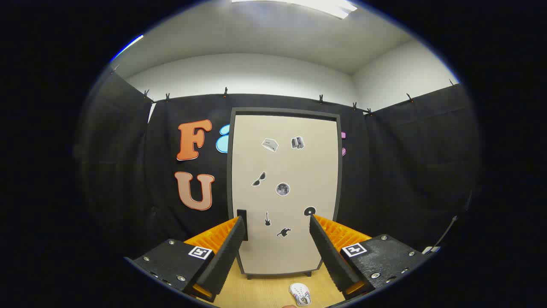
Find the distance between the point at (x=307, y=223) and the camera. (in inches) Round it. 16in.
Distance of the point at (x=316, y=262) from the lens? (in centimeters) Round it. 40cm.
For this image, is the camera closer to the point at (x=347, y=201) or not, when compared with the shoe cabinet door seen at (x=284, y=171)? No.
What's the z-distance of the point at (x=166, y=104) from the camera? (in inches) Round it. 32in.
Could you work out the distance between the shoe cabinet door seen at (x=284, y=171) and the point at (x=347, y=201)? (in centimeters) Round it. 91cm.
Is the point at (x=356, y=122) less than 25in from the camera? No.
